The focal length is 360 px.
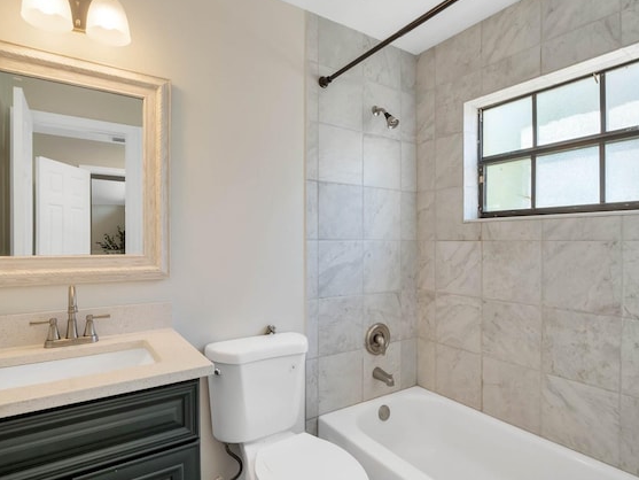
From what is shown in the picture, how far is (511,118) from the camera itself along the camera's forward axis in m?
2.11

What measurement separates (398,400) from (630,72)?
2.07m

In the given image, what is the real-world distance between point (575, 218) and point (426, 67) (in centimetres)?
135

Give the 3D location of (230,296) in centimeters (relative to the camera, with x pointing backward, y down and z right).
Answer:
(-170, 27, -43)

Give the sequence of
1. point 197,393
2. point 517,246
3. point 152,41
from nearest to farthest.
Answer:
1. point 197,393
2. point 152,41
3. point 517,246

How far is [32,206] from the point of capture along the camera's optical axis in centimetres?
131

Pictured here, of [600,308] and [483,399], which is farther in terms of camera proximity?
[483,399]

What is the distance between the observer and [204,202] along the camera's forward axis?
164 cm

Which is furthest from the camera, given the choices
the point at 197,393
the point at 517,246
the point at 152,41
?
the point at 517,246

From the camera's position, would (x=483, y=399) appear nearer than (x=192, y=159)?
No

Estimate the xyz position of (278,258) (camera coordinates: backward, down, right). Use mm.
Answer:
(-1848, 98, -215)

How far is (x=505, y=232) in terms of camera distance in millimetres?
1957

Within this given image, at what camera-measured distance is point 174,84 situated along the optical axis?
157 centimetres

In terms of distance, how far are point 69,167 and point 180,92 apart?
0.55 meters

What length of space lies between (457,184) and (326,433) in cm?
162

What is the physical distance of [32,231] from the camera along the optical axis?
4.27 feet

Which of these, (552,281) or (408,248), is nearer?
(552,281)

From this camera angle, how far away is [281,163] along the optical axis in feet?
6.08

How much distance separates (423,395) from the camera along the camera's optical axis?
7.45ft

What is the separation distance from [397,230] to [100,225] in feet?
5.40

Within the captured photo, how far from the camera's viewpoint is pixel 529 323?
186cm

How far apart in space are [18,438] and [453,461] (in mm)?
2031

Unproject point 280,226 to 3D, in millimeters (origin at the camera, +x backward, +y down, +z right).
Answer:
(-1852, -68, -203)
